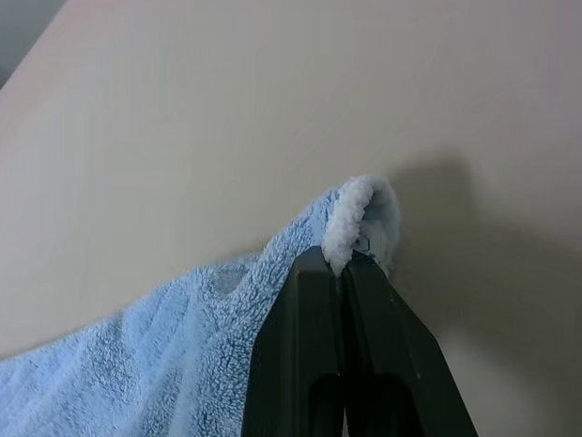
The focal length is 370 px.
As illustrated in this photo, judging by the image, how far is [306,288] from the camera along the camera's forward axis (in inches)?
2.90

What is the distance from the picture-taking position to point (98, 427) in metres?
0.131

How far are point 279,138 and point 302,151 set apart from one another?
1.4 centimetres

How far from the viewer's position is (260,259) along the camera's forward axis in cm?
11.6

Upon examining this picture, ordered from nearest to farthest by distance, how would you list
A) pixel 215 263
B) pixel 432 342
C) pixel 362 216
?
pixel 432 342 → pixel 362 216 → pixel 215 263

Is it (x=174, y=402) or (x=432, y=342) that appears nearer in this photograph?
(x=432, y=342)

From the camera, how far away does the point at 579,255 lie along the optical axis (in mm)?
80

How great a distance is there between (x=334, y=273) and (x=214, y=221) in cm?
6.8

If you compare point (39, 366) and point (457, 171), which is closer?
point (457, 171)

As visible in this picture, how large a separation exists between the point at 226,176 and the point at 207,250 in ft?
0.097

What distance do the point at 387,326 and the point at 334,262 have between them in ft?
0.068

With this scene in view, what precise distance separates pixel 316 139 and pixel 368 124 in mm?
18

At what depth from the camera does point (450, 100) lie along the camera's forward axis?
0.336 ft

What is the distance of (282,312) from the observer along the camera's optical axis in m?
0.070

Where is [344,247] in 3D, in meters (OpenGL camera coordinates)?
(0.012, -0.007, -0.085)

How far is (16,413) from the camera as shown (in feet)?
0.569

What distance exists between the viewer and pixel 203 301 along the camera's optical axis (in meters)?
0.118

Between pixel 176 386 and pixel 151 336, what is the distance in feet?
0.080

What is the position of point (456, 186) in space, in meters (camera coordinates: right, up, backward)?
(0.043, 0.008, -0.096)

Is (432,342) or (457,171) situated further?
(457,171)

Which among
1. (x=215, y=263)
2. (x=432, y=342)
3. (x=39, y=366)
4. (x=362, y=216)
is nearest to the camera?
(x=432, y=342)

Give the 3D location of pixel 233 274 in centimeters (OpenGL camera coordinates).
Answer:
(-1.9, -1.9, -12.2)

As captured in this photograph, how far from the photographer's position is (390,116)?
110 millimetres
